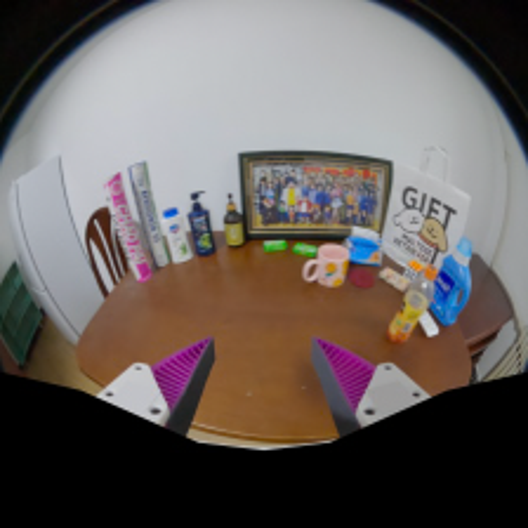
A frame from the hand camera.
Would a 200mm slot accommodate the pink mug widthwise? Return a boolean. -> True
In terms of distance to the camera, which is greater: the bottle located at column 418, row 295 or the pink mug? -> pink mug
